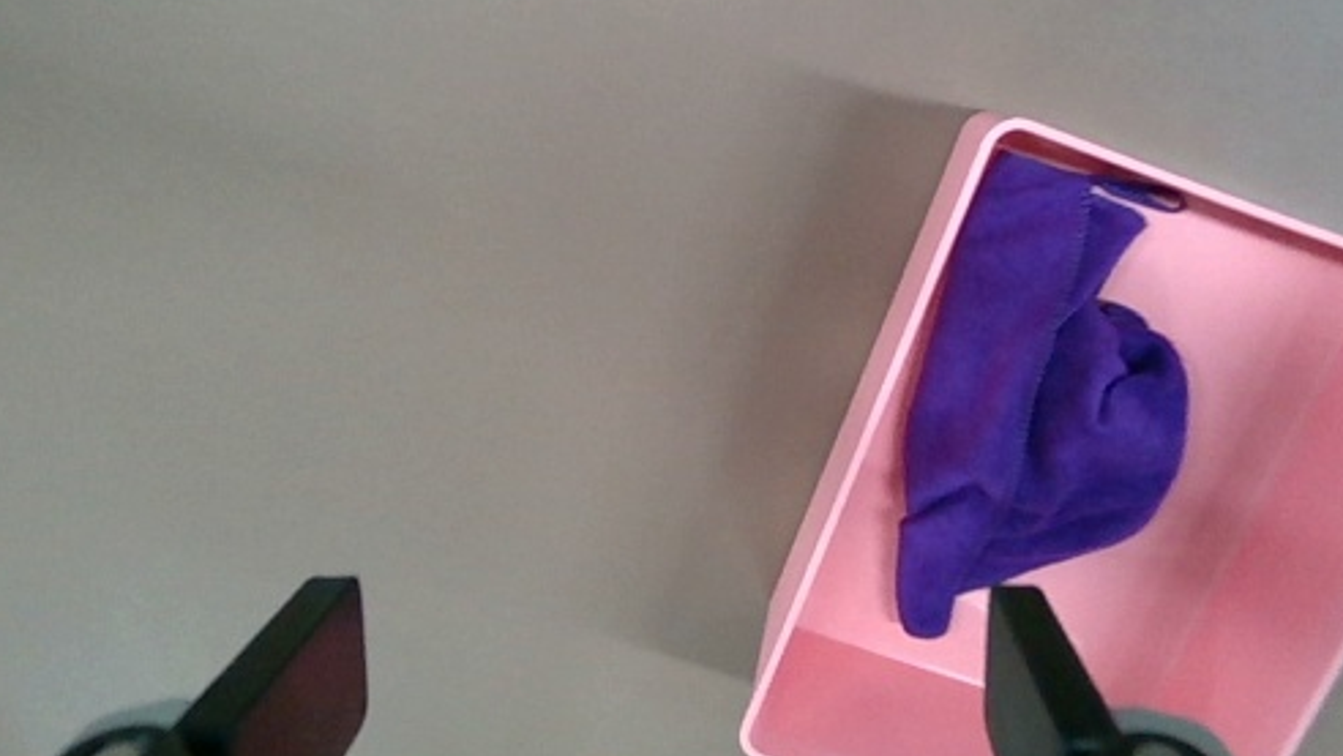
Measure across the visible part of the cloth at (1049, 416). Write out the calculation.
True size ≈ 13.0 cm
Edges: (919, 382), (1183, 451)
Size in the image = √((1183 - 919)² + (451 - 382)²) = 273 px
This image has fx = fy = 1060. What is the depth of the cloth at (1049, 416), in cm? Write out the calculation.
Depth = focal length × true size / size in the image = 1060 × 13.0 / 273 = 50.5 cm
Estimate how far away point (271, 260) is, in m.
0.546
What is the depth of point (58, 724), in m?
0.625
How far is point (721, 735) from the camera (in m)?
0.607
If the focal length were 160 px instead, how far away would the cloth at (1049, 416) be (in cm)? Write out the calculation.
Depth = focal length × true size / size in the image = 160 × 13.0 / 273 = 7.6 cm
